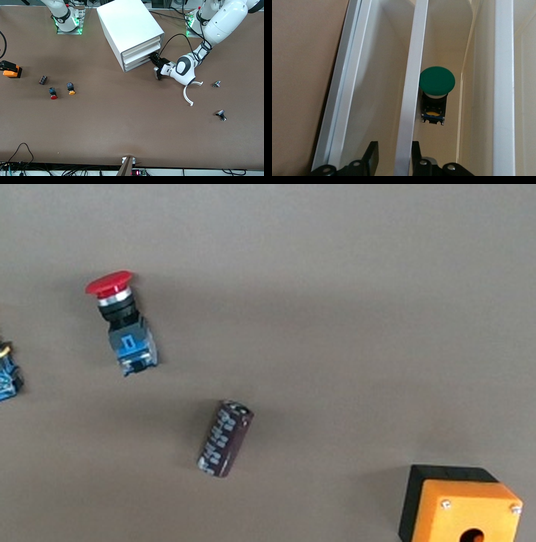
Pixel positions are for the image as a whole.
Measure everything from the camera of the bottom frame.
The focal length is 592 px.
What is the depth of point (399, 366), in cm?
51.0
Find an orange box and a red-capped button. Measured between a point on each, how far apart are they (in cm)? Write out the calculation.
Orange box: pixel (458, 525), depth: about 48.7 cm
Red-capped button: pixel (119, 324), depth: about 47.0 cm
Offset in the image plane: about 32.4 cm
Depth offset = 48.7 - 47.0 = 1.7 cm
Distance = sqrt(offset in the image plane^2 + depth offset^2) = sqrt(32.4^2 + 1.7^2) = 32.4 cm
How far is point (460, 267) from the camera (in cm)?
48.5
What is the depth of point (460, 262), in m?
0.484
